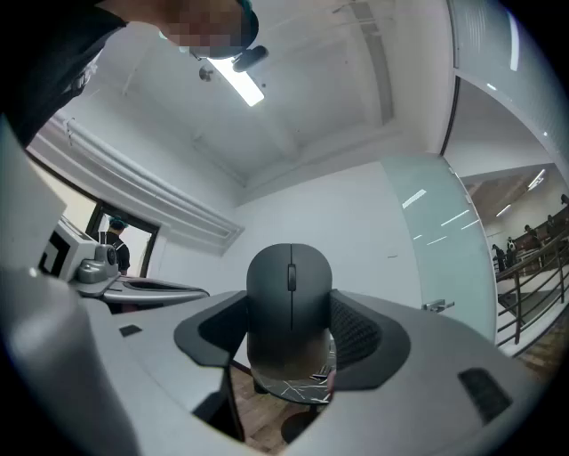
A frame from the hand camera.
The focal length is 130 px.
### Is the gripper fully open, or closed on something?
It is closed on a computer mouse, which is held between its two fingers.

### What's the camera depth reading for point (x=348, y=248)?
1.2 meters

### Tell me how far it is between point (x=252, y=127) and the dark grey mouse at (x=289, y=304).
2.4 meters

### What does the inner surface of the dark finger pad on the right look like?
It has a fine, repeating raised texture.

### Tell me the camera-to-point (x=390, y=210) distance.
1.1 meters

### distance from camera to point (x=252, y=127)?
1.8 meters

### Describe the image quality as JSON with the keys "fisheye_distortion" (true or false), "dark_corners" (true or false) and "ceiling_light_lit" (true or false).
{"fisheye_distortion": true, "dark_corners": true, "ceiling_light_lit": true}

